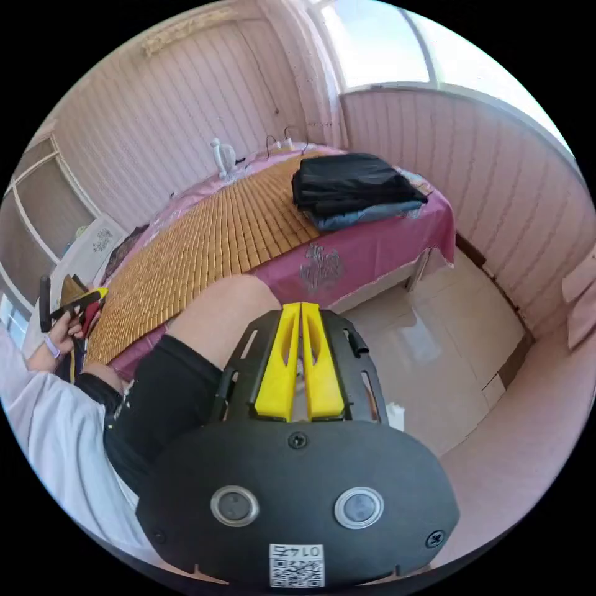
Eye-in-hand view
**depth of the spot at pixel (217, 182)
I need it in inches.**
41.6 in from the camera.

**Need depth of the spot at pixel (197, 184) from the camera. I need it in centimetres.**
Somewhere near 136.3 cm.

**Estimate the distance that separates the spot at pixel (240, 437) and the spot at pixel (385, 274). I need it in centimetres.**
My estimate is 61.4 cm.

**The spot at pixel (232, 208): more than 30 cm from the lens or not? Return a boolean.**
true

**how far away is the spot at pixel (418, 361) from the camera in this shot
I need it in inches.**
It's roughly 25.7 in from the lens.

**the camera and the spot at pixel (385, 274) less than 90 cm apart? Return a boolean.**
true

